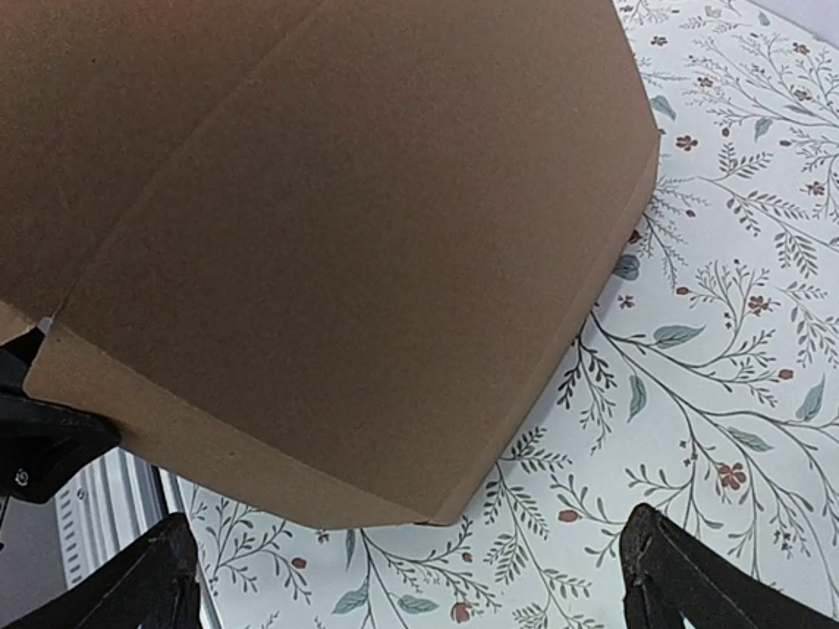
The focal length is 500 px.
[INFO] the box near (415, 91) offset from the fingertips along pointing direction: 8.5 centimetres.
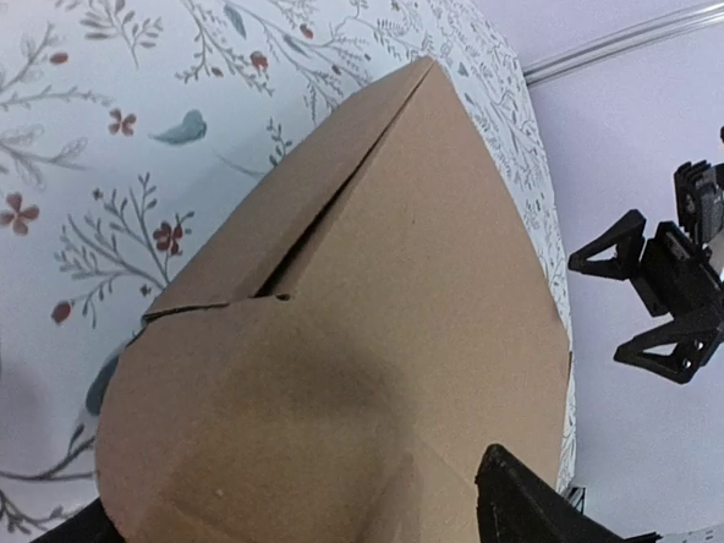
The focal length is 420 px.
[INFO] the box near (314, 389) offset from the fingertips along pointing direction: 0.5 centimetres.
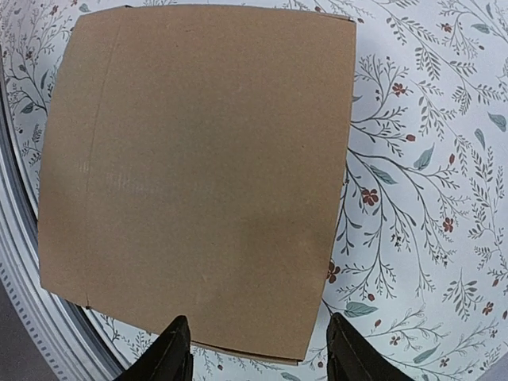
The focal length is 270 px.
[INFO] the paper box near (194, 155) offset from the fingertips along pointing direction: 10.4 centimetres.
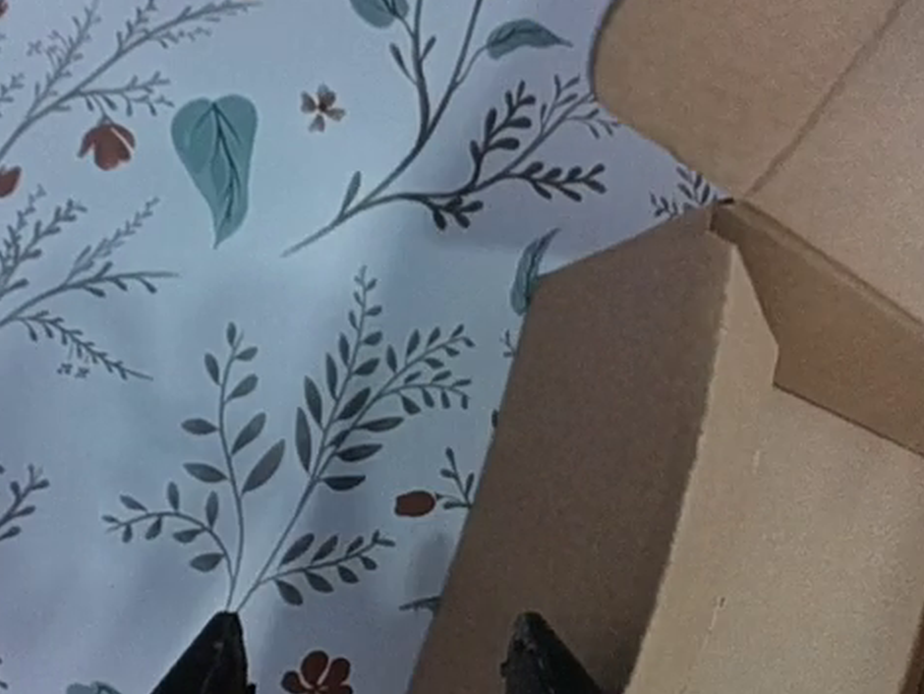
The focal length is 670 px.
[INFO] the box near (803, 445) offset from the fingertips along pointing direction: 8.2 centimetres.
